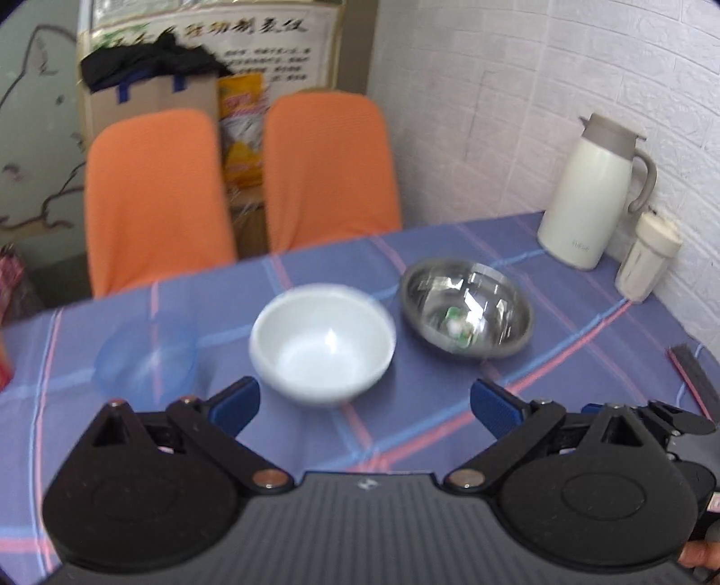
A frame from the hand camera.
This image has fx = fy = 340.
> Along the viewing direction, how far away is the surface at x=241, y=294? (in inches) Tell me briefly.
Measured from the camera, the surface at x=241, y=294 is 13.9 inches away.
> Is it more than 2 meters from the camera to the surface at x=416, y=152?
no
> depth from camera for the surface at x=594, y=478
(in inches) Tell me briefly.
From the viewpoint of this photo, the surface at x=594, y=478 is 1.9 inches away.
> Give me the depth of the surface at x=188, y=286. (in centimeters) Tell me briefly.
Looking through the camera, the surface at x=188, y=286 is about 35.1 centimeters away.
